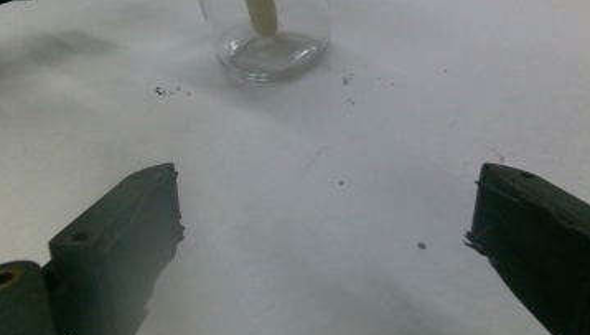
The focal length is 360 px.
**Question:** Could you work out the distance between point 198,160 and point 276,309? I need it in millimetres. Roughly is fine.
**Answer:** 95

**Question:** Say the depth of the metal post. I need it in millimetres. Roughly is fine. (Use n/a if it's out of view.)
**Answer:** n/a

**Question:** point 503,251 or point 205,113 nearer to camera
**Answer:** point 503,251

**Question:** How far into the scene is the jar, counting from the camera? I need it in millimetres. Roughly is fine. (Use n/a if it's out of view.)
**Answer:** 217

